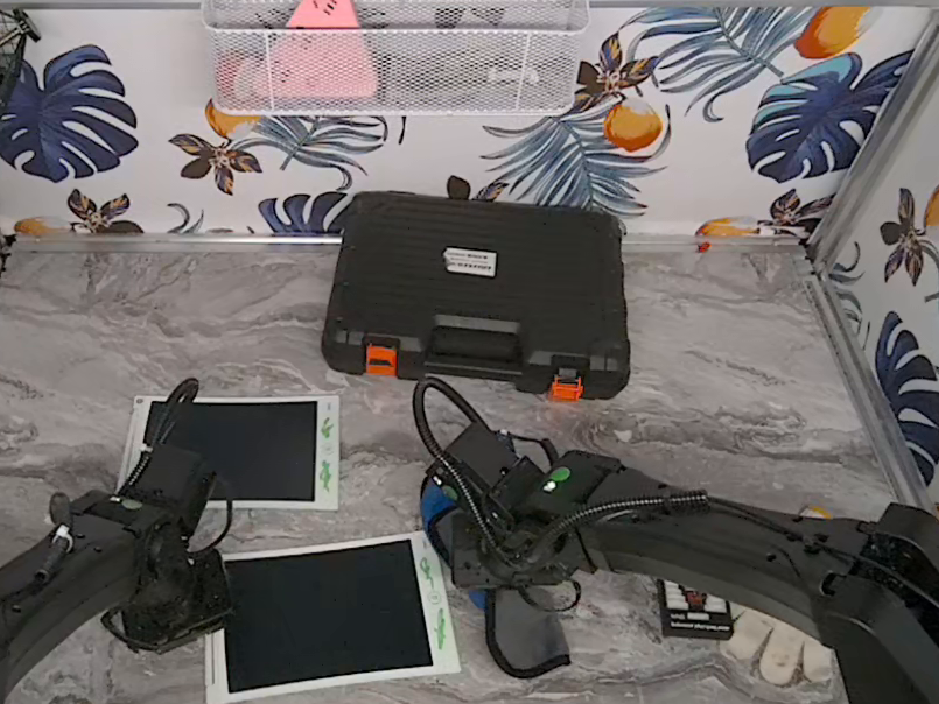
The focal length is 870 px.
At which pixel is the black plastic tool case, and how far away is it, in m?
(452, 287), 1.109 m
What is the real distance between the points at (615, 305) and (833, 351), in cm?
31.8
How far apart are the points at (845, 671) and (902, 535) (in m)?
0.081
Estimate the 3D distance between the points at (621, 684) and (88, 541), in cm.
55.4
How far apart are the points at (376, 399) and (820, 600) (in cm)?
64.4
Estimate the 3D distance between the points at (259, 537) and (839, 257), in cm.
91.3
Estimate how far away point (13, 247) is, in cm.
126.9
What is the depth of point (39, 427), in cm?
105.1
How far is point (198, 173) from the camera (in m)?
1.208
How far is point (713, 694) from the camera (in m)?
0.855
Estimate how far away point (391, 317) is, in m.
1.056
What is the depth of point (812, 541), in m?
0.502
